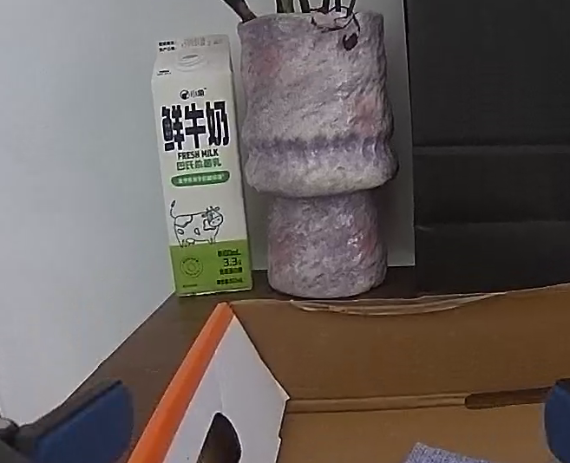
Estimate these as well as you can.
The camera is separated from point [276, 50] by 49.9 cm.
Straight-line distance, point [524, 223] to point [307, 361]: 23.9 cm.
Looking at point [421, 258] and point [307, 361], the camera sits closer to point [307, 361].
